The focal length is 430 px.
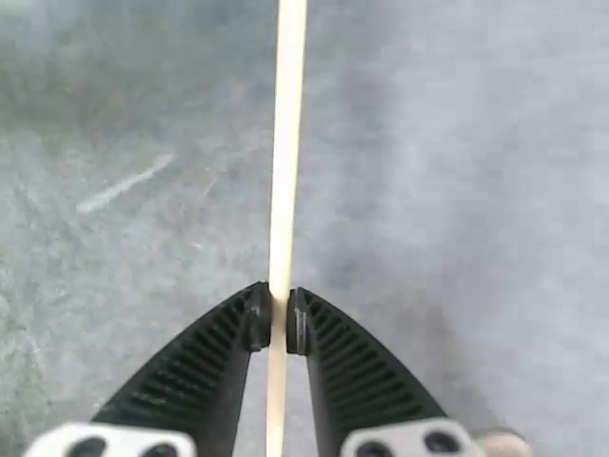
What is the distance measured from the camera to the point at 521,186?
0.174 metres

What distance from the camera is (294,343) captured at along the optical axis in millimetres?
120

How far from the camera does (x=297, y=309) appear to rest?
4.76 inches

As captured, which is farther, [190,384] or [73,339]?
[73,339]

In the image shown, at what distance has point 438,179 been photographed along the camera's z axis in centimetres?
17.0

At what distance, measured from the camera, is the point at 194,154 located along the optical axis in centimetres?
16.0

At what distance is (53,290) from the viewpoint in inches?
6.78

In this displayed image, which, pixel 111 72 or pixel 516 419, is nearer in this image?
pixel 111 72

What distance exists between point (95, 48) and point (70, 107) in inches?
0.88

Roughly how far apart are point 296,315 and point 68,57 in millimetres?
117

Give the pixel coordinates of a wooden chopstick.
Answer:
(288, 143)

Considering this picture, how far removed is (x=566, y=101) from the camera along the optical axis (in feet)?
0.537

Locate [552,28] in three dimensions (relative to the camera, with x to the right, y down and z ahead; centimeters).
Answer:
(8.6, -7.2, 15.4)

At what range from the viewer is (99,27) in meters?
0.144

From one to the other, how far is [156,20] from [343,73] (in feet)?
0.215

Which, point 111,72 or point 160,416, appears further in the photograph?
point 111,72

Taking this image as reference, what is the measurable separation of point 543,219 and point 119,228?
0.172m

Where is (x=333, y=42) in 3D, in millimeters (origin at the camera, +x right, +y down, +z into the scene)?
(7, -65, 150)
